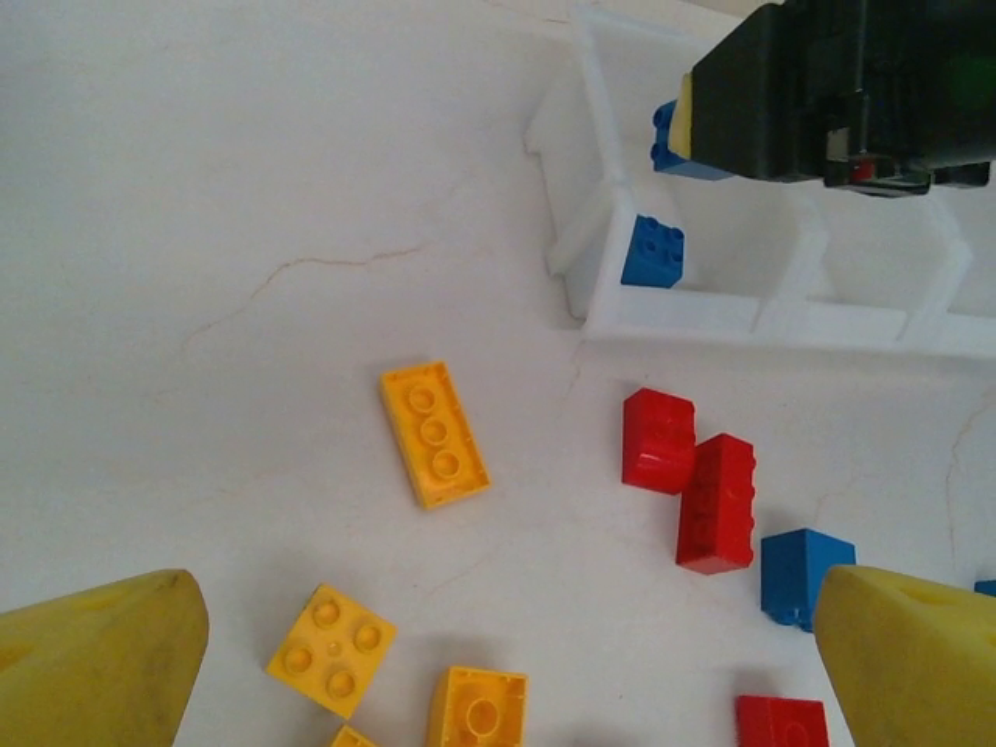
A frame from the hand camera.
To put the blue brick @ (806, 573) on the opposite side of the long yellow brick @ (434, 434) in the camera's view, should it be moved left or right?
left

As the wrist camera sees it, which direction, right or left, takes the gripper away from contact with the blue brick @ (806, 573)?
left

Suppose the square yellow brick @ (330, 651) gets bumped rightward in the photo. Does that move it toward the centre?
yes

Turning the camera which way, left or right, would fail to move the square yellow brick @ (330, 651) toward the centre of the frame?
right

